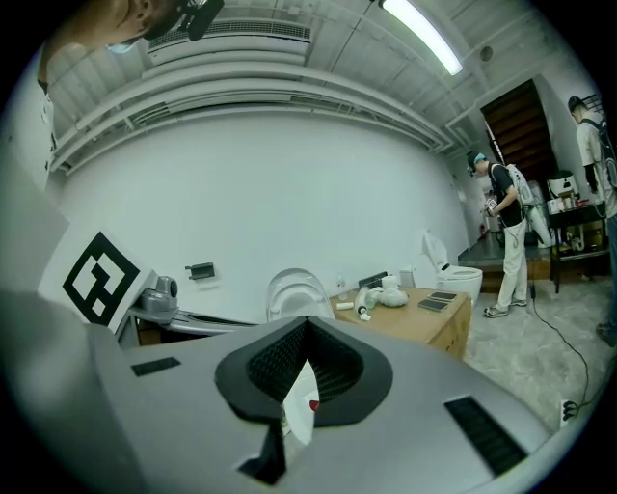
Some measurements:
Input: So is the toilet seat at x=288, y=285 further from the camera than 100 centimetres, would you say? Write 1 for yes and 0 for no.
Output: 0
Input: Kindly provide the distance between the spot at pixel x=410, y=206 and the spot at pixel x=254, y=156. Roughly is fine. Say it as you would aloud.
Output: one hundred eighty-three centimetres
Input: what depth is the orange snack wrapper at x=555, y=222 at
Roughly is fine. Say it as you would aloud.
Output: not in the image
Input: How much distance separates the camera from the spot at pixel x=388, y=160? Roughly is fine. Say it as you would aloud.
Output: one hundred fifty-nine centimetres
